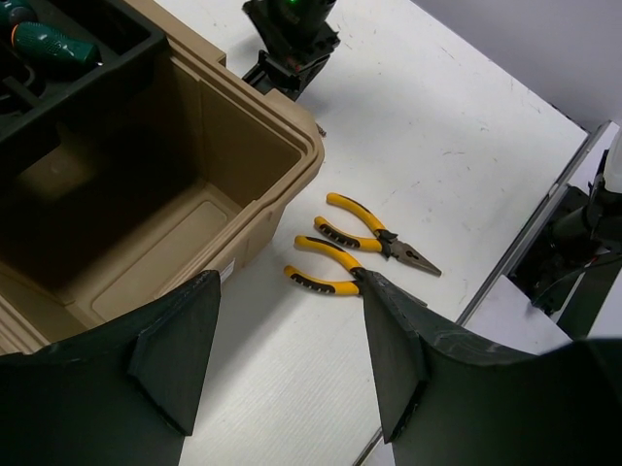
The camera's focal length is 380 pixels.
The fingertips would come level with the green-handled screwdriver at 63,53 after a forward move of 22 cm.
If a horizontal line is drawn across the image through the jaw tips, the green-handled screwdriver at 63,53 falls above it.
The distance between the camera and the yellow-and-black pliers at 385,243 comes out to 45 cm.
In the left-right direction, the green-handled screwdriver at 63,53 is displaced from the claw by 19 cm left.
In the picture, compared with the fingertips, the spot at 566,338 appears lower.
